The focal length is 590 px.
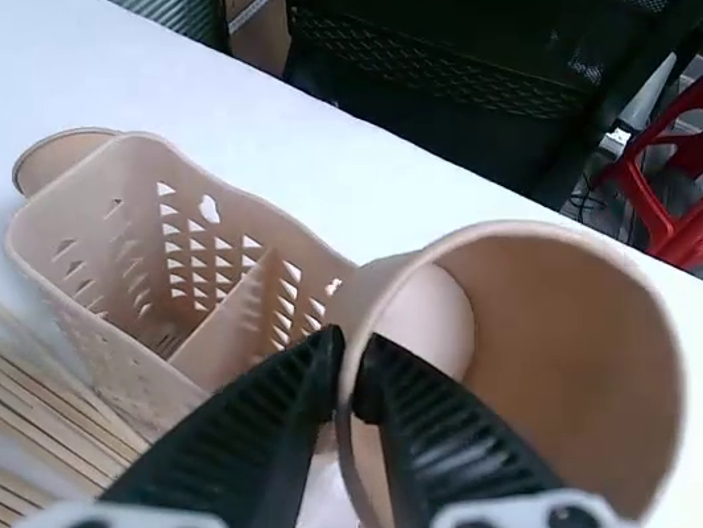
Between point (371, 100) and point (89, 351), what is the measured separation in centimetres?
66.2

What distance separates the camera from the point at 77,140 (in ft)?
1.156

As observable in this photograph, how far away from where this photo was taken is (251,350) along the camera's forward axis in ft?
1.059

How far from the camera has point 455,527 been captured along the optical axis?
7.7 centimetres

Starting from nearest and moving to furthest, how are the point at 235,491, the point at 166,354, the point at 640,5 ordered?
the point at 235,491, the point at 166,354, the point at 640,5

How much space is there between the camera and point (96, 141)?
13.93 inches

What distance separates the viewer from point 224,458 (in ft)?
0.305

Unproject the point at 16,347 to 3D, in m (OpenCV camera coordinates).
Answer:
(-0.191, 0.048, 0.355)

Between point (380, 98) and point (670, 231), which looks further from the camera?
point (670, 231)

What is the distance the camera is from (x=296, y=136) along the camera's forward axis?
1.526ft

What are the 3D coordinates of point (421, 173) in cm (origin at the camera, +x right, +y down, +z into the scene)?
(5.5, -7.2, 46.7)

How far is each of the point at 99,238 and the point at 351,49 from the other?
60.2 cm

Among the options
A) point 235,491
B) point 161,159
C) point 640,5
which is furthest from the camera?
point 640,5

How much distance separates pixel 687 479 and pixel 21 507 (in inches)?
15.12

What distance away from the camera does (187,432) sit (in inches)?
3.88

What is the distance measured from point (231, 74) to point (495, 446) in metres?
0.451

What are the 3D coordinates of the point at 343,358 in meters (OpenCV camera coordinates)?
(-0.002, 0.020, 0.127)

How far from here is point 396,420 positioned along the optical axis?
0.102 m

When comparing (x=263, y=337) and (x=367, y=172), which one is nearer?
(x=263, y=337)

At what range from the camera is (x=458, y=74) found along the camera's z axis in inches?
29.38

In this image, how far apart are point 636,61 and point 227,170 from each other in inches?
19.39

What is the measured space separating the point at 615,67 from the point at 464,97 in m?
0.185
